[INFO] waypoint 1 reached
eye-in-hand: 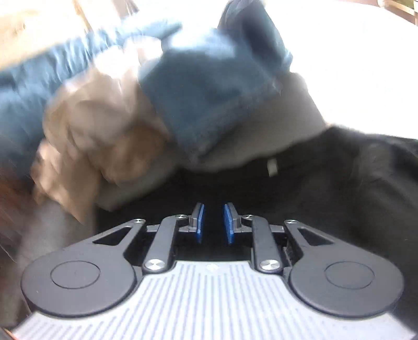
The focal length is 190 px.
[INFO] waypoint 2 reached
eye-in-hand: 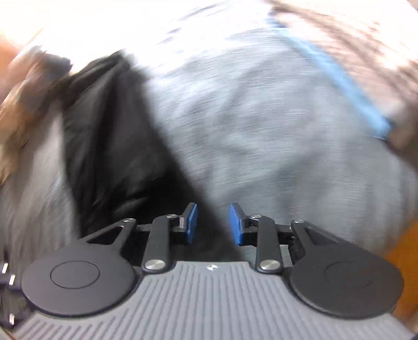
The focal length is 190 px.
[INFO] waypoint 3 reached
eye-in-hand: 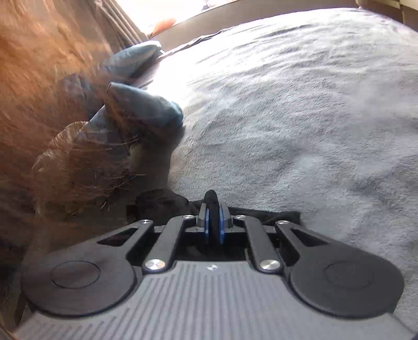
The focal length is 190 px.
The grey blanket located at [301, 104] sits 0.264 m from the camera.
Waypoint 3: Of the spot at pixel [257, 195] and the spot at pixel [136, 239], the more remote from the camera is the spot at pixel [257, 195].
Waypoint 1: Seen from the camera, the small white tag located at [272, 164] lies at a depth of 0.184 m.
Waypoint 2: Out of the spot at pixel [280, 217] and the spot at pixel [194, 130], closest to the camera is the spot at pixel [280, 217].
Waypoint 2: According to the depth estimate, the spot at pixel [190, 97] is 0.272 m from the camera.
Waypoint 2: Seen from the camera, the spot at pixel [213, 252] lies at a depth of 0.190 m.
